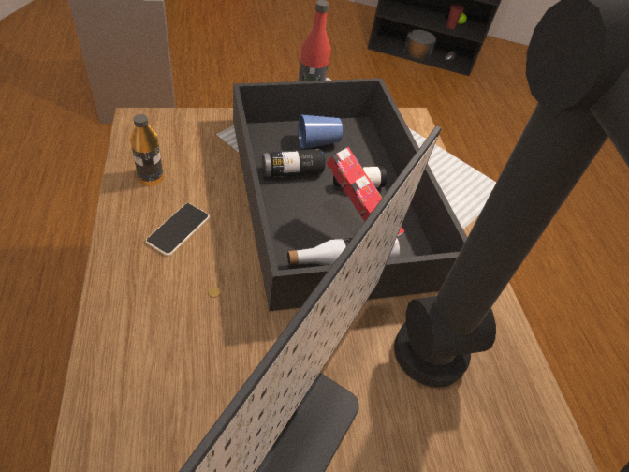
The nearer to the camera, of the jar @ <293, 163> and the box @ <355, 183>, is the box.
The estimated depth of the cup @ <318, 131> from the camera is 48.3 inches.
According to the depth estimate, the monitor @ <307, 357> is 23.0 inches from the camera.
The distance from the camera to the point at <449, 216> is 40.4 inches.
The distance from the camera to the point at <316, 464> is 30.9 inches.
